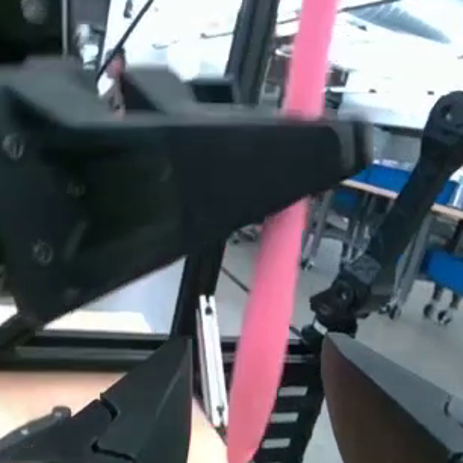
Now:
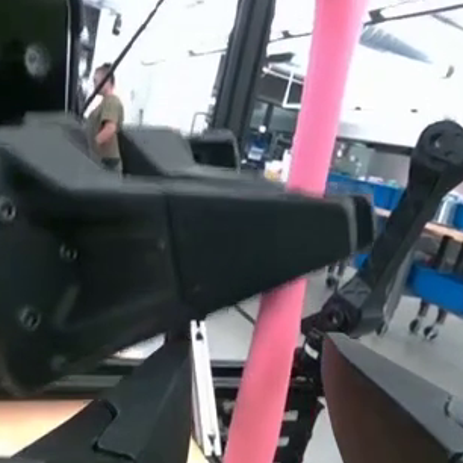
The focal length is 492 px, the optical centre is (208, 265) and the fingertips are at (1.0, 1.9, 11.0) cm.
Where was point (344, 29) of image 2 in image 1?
out of view
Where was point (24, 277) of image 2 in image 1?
[35, 212]
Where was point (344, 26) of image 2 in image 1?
out of view
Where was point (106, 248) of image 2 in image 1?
[112, 183]
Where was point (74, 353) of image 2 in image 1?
[85, 285]
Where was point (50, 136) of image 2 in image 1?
[52, 78]
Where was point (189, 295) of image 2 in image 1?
[194, 225]
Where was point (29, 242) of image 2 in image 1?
[38, 179]
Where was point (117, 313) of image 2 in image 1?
[124, 246]
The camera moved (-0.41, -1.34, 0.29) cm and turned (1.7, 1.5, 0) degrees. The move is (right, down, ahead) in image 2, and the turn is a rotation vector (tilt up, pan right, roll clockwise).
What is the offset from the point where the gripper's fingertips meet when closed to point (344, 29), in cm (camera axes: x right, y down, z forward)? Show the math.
In image 1: out of view, so can't triangulate
Depth by eye ≈ 9.6 cm
Right of the camera = (x − centre x) × depth / focal length = (344 − 208) × 9.6 / 492 = 2.7 cm
Down from the camera = (y − centre y) × depth / focal length = (29 − 265) × 9.6 / 492 = -4.6 cm
Offset = (right, down, depth) − fingertips = (2.7, -4.6, 9.6) − (1.0, 1.9, 11.0) = (1.7, -6.5, -1.4) cm
Between the fingers? no
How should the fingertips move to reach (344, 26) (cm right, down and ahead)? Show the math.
In image 1: out of view, so can't triangulate
Depth by eye ≈ 9.6 cm
Right of the camera = (x − centre x) × depth / focal length = (344 − 208) × 9.6 / 492 = 2.7 cm
Down from the camera = (y − centre y) × depth / focal length = (26 − 265) × 9.6 / 492 = -4.7 cm
Offset = (right, down, depth) − fingertips = (2.7, -4.7, 9.6) − (1.0, 1.9, 11.0) = (1.7, -6.6, -1.4) cm
Between the fingers? no
